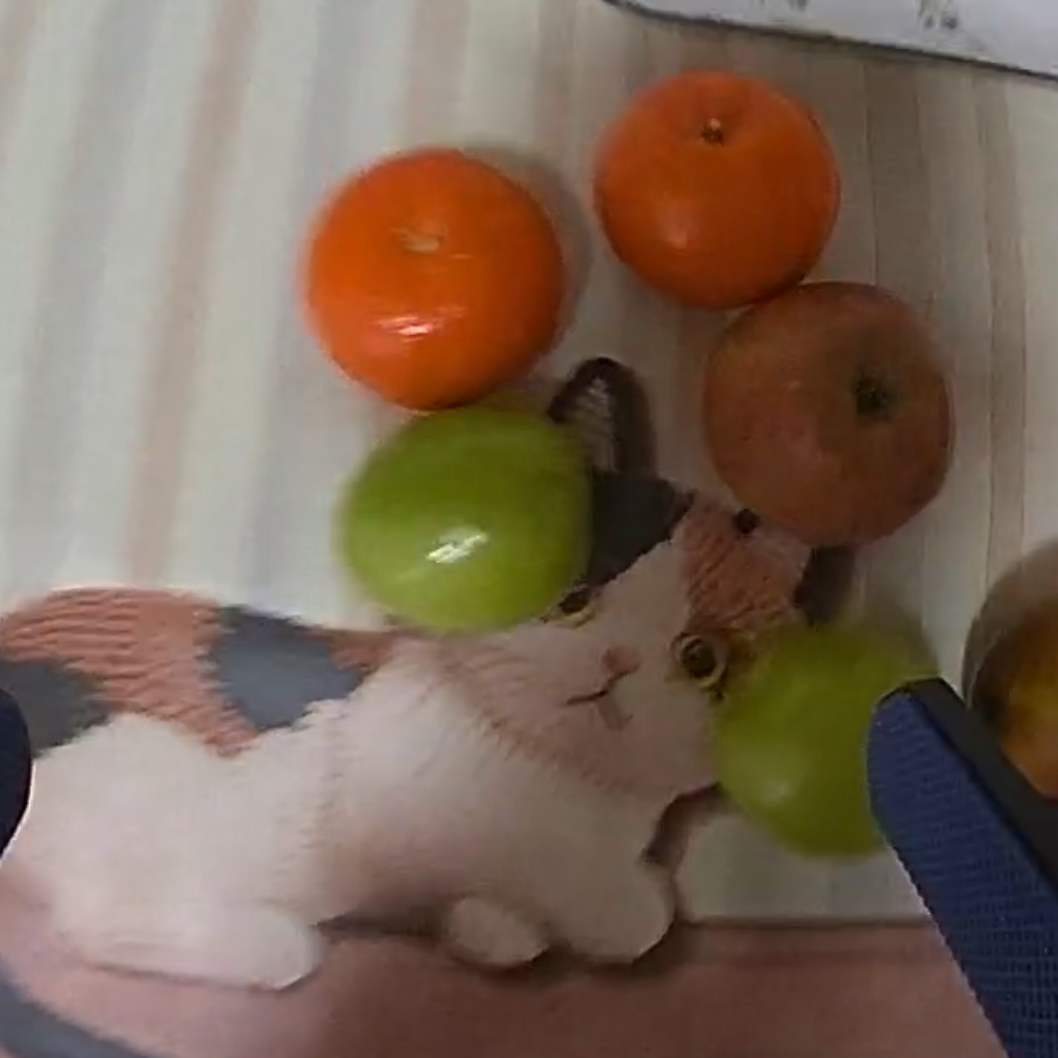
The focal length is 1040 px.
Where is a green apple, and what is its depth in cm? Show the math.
Location: (469, 516)
Edge pixels: (338, 518), (588, 518)
Size in the image = 588 - 338 = 250 px
True size ≈ 6.0 cm
Distance from the camera = focal length · true size / size in the image = 1040 · 6.0 / 250 = 25.0 cm
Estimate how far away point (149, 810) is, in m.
0.27
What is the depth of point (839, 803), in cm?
22.2
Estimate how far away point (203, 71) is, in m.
0.31
